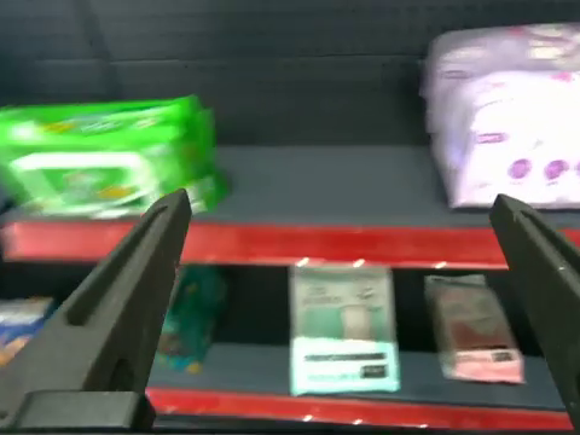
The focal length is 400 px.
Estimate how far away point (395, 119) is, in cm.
52.1
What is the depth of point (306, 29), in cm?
54.3
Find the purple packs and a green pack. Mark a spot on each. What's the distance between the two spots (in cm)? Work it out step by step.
Purple packs: pixel (567, 121), depth ~ 33.3 cm
Green pack: pixel (97, 152), depth ~ 33.5 cm
Offset across the image ~ 40.1 cm
Depth offset = 33.5 - 33.3 = 0.2 cm
Straight-line distance = sqrt(offset across the image**2 + depth offset**2) = sqrt(40.1**2 + 0.2**2) = 40.1 cm
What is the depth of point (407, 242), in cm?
37.8
